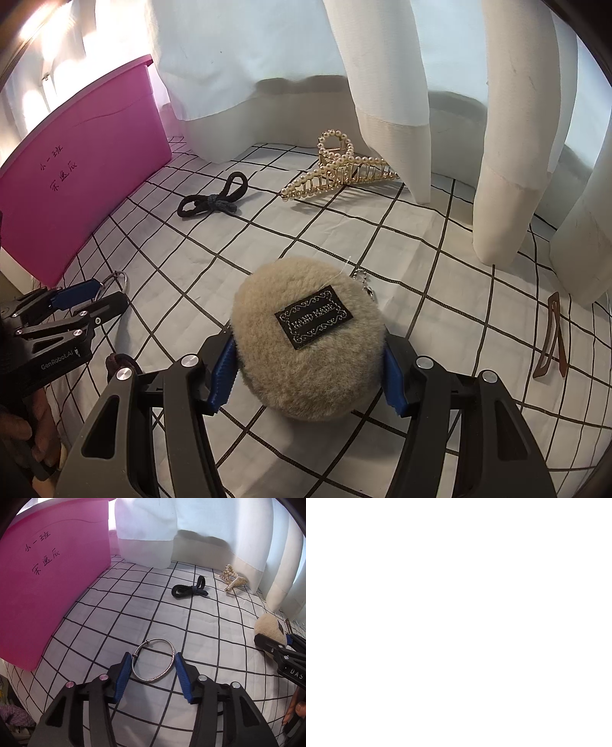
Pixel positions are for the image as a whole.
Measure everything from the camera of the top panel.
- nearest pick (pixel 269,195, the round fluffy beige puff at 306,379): The round fluffy beige puff at 306,379.
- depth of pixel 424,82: 0.104 m.
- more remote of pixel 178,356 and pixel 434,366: Pixel 178,356.
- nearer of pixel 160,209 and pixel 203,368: Pixel 203,368.
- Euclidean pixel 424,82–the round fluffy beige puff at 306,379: 0.175 m.
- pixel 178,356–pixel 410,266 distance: 0.160 m.
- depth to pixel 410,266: 0.143 m.
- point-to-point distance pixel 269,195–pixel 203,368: 0.164 m.
